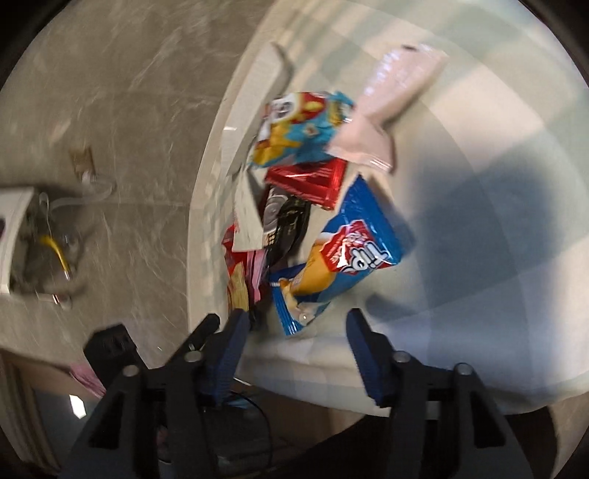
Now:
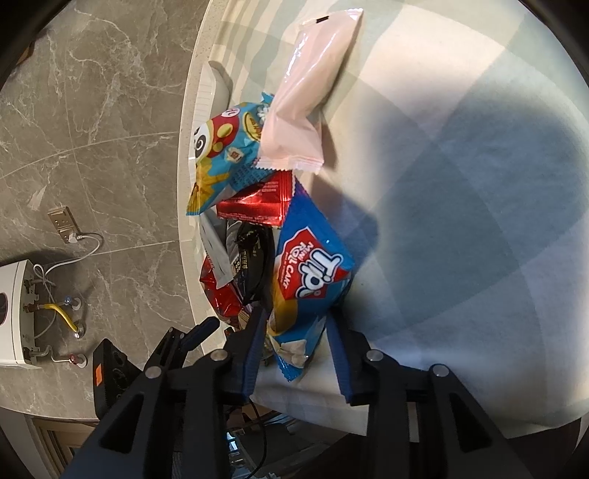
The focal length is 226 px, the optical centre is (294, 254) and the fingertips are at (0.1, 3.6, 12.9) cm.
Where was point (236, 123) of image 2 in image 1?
[324, 105]
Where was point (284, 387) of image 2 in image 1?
[283, 361]
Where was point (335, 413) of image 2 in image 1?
[333, 390]
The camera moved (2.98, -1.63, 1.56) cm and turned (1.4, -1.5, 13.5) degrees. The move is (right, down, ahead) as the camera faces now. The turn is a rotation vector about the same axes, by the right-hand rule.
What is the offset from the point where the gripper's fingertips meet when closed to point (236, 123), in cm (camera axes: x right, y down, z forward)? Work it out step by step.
Same point in image 1: (324, 105)
Lens distortion: too large to triangulate
Depth by eye: about 10.9 cm
Right of the camera: about -3.3 cm
Down from the camera: about -7.4 cm
From the fingertips = (right, down, depth) - fingertips = (-3.3, -7.4, 10.9) - (0.1, 3.6, 12.9) = (-3.4, -11.0, -2.0) cm
Between the fingers? no
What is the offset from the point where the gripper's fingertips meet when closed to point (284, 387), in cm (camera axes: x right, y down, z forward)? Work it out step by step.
Same point in image 1: (283, 361)
Lens distortion: too large to triangulate
Depth by eye: about 20.1 cm
Right of the camera: about -1.1 cm
Down from the camera: about 13.4 cm
From the fingertips = (right, down, depth) - fingertips = (-1.1, 13.4, 20.1) - (0.1, 3.6, 12.9) = (-1.2, 9.8, 7.2) cm
Between the fingers? no
